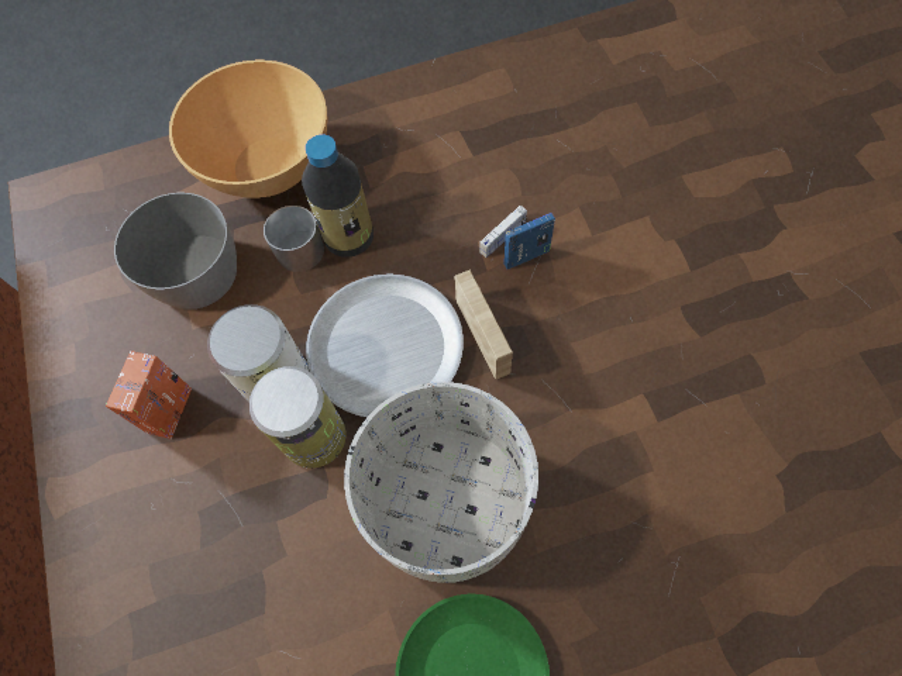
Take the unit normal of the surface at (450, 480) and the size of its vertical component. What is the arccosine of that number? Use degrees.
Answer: 0°
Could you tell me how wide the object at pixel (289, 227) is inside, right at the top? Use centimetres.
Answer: 5.6 centimeters
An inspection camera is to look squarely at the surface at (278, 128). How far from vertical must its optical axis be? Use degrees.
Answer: 47°
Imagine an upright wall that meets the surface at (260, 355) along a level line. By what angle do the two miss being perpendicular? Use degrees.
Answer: 1°
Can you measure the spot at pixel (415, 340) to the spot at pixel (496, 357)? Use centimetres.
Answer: 11.3 centimeters
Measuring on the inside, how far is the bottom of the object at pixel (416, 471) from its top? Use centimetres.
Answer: 11.4 centimeters
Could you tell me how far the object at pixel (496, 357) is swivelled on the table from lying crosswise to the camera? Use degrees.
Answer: 66°
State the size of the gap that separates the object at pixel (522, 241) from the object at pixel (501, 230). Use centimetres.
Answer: 2.0 centimeters
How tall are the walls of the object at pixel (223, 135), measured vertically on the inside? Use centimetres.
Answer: 8.2 centimeters
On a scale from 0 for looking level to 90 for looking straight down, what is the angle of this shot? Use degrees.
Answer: 66°
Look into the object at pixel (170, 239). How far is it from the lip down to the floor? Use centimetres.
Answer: 6.9 centimeters
